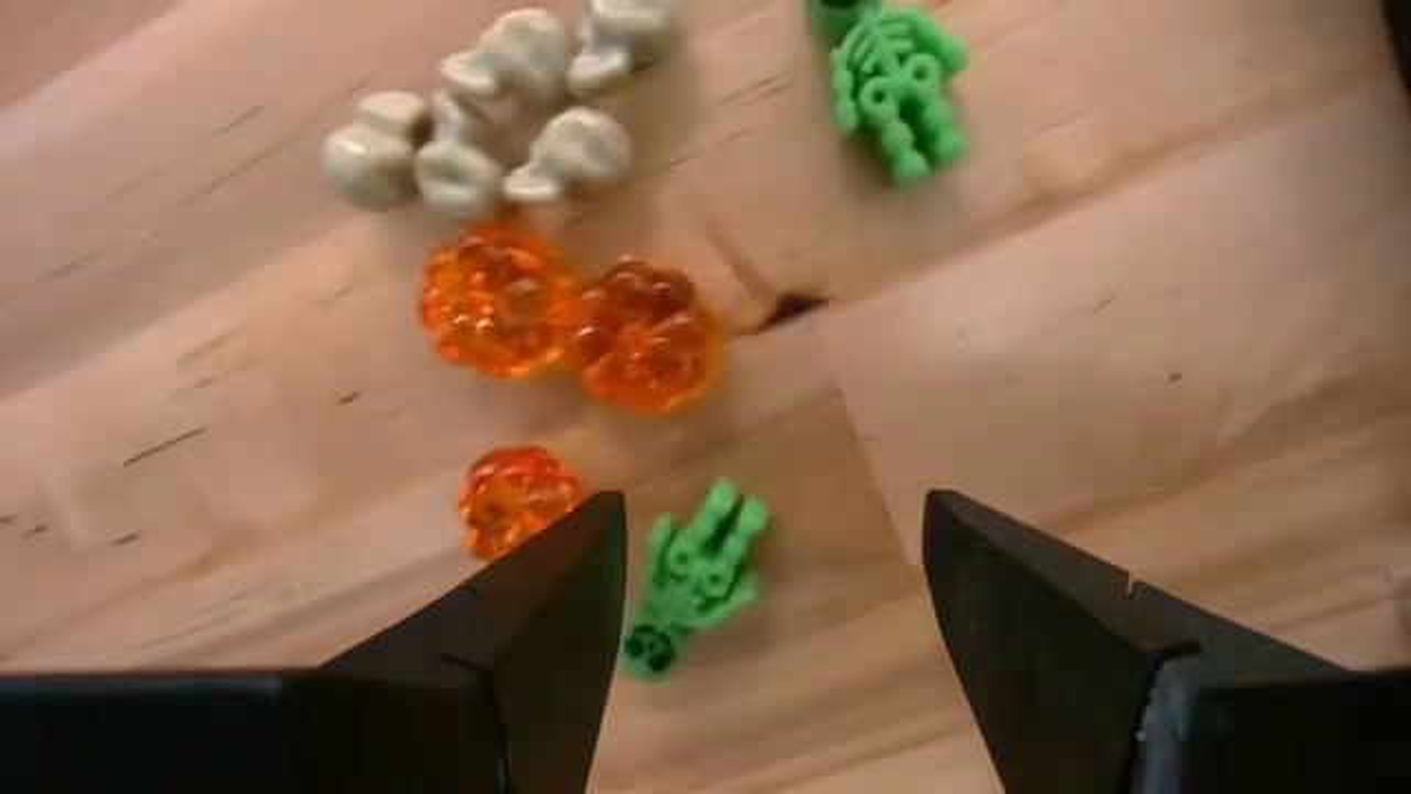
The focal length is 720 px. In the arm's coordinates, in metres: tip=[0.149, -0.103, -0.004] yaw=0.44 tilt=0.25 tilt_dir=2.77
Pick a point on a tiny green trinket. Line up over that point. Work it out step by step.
Tiny green trinket: pixel (702, 583)
Going straight down, the gripper lands at: (790, 507)
Offset right in the image ≈ -0.013 m
Offset up in the image ≈ -0.011 m
Image right, in the arm's axes = (cos(yaw), sin(yaw)) = (cos(0.44), sin(0.44)) = (0.905, 0.426)
Image up, in the arm's axes = (-sin(yaw), cos(yaw)) = (-0.426, 0.905)
Move = offset right · image right + offset up · image up = -0.013 · (0.905, 0.426) + (-0.011) · (-0.426, 0.905) = (-0.007, -0.015) m
Target = tip + move = (0.149, -0.103) + (-0.007, -0.015) = (0.142, -0.118) m
Distance to move = √((-0.007)² + (-0.015)²) = 0.017 m
Lined up to begin with (within 0.02 m)? 0.017 < 0.02, so yes
